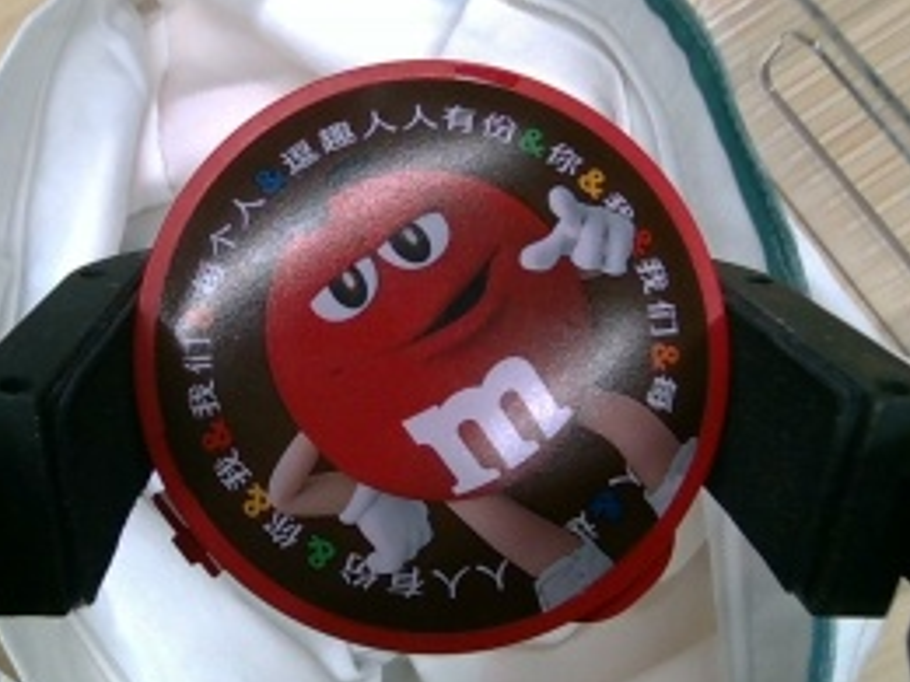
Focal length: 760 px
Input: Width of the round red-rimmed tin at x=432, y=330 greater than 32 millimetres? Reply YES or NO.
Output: YES.
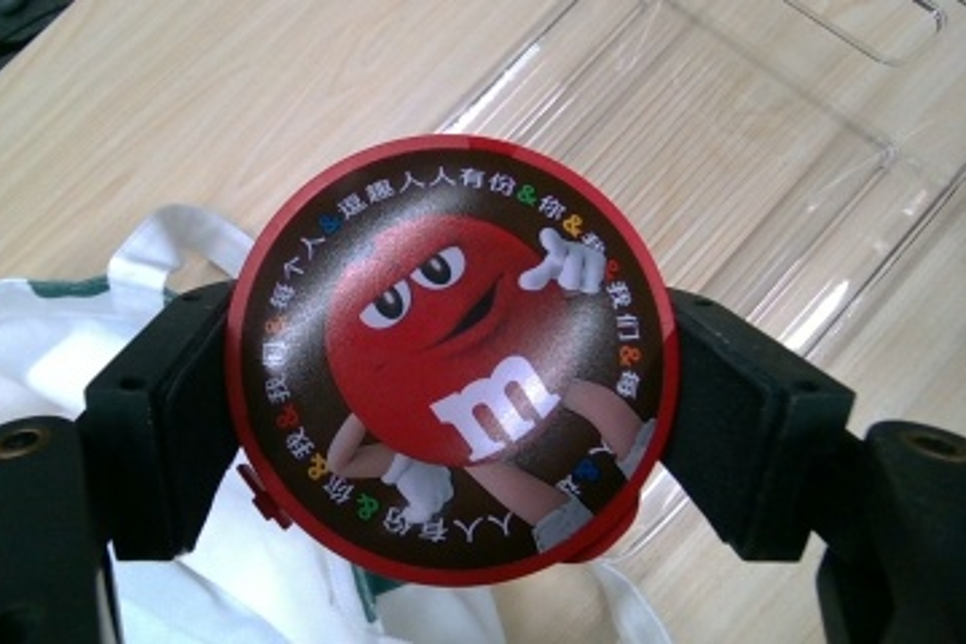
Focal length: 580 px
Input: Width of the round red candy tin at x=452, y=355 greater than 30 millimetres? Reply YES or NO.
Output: YES.
